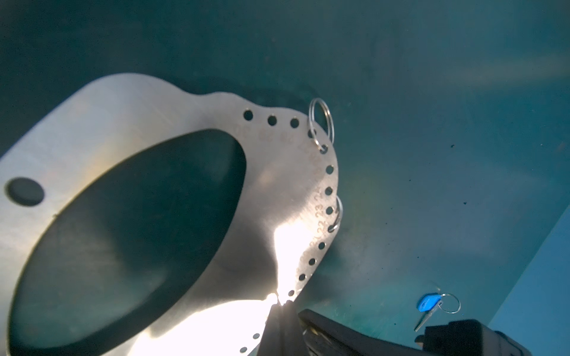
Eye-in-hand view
the spot at pixel (x=411, y=254) depth estimate:
190 millimeters
the spot at pixel (x=224, y=164) z-depth:
85 millimeters
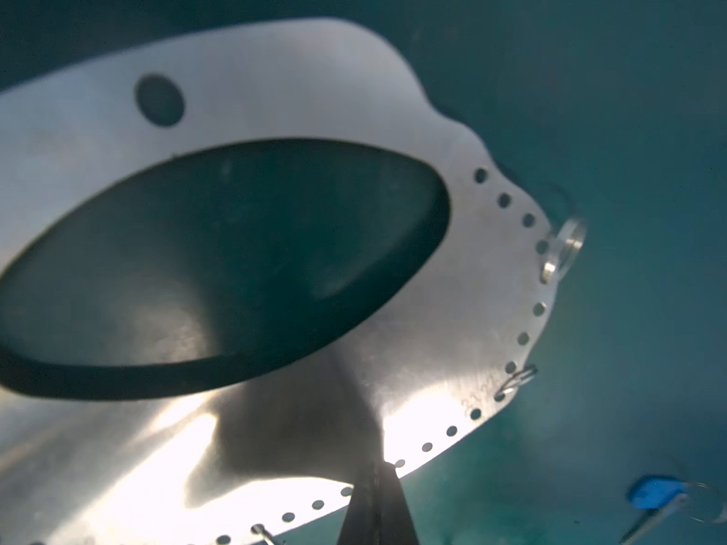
the spot at pixel (x=156, y=141) depth estimate:
68 millimeters
the spot at pixel (x=526, y=94) z-depth:
87 millimeters
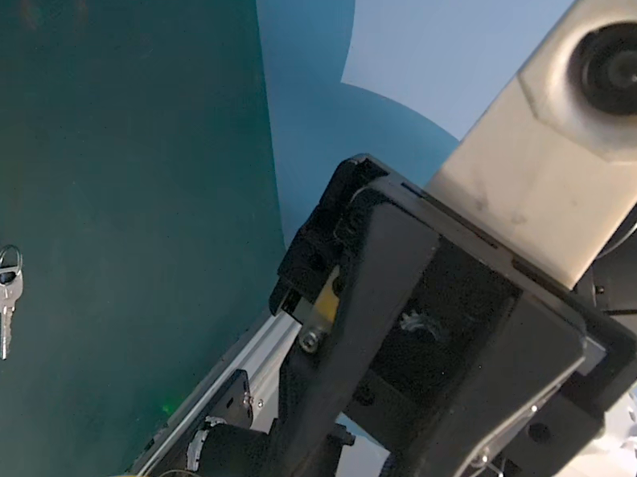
the spot at pixel (x=139, y=112) depth estimate:
424 millimeters
the spot at pixel (x=318, y=120) z-depth:
680 millimeters
